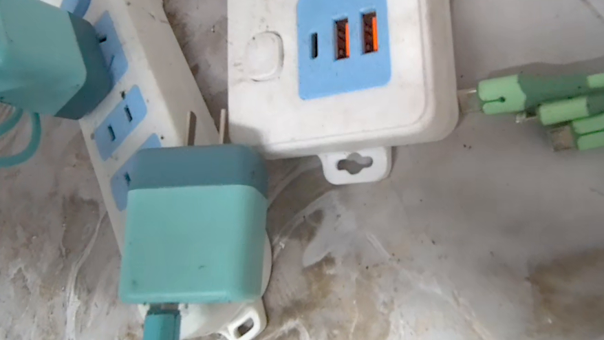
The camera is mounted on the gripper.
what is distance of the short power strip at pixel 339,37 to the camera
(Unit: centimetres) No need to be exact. 15 centimetres
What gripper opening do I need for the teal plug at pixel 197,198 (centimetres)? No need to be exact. 4 centimetres
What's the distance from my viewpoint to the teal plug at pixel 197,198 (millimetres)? 145 millimetres
